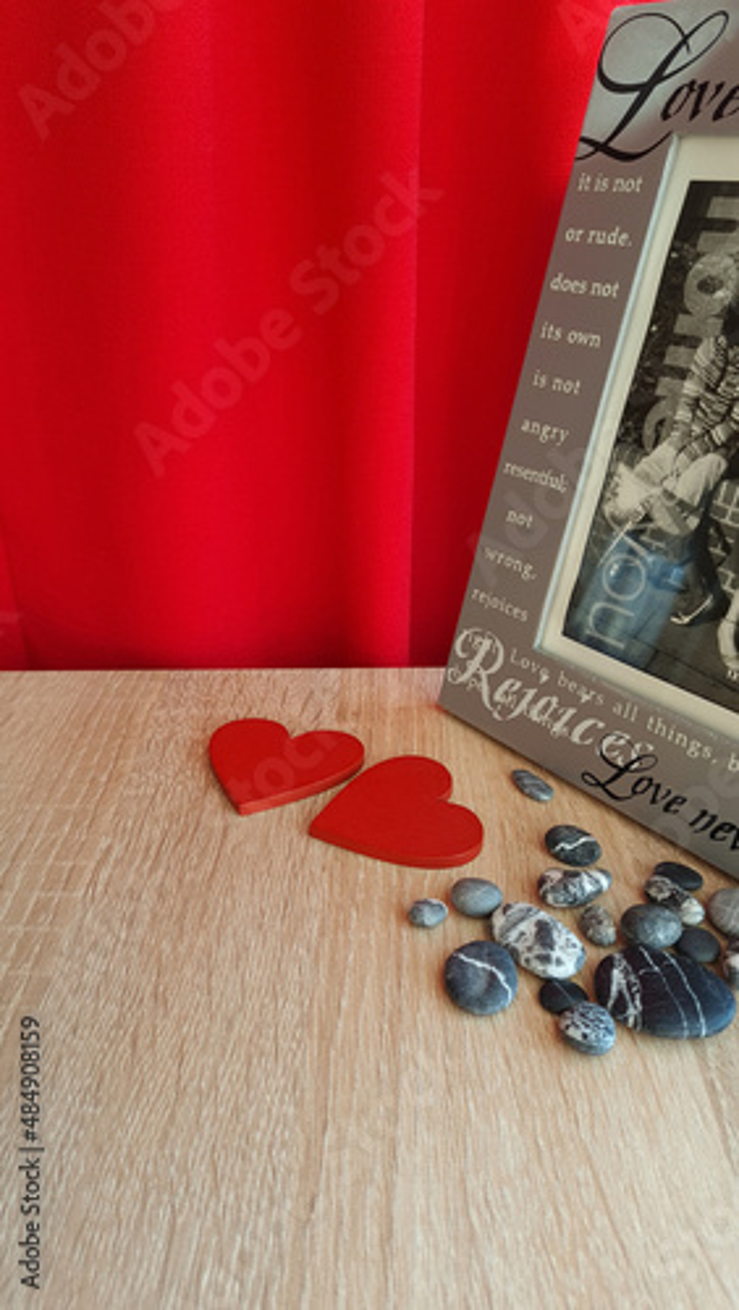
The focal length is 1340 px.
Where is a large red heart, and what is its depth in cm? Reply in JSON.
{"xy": [402, 816], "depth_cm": 49.3}
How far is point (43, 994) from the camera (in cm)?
42.7
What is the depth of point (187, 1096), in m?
0.395
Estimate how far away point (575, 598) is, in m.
0.507
